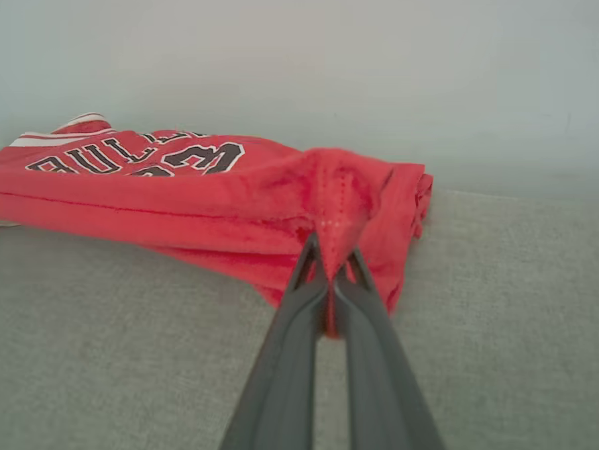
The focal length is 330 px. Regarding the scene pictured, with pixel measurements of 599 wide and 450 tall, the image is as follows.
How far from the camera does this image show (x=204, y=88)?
0.390 m

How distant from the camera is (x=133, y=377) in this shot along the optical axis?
189mm

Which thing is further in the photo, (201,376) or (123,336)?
(123,336)

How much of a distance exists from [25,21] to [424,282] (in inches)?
19.93

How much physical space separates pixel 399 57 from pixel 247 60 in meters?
0.158

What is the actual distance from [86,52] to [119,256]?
289 mm

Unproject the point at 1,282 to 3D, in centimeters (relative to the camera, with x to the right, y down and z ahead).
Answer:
(-22.0, 4.2, 25.0)

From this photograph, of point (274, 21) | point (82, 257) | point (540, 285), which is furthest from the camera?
point (274, 21)

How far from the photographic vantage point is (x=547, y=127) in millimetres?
319

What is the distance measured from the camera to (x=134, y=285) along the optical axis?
0.231m

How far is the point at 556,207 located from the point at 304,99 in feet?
0.871

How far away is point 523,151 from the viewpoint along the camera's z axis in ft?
1.141

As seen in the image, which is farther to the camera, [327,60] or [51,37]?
[51,37]

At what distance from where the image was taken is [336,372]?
6.77 inches

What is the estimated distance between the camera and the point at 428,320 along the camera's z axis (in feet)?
0.614

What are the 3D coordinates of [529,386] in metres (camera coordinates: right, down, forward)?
(0.118, 0.083, 0.157)

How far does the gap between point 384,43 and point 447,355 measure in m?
0.274

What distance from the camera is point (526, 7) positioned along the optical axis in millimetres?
248

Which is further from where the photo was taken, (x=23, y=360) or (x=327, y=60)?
(x=327, y=60)

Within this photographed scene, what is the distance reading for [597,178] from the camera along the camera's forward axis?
1.140ft

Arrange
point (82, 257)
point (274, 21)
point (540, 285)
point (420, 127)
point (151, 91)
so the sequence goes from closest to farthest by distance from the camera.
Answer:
1. point (540, 285)
2. point (82, 257)
3. point (274, 21)
4. point (420, 127)
5. point (151, 91)

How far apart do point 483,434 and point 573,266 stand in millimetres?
129

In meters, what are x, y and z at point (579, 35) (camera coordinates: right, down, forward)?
(0.238, -0.161, 0.252)
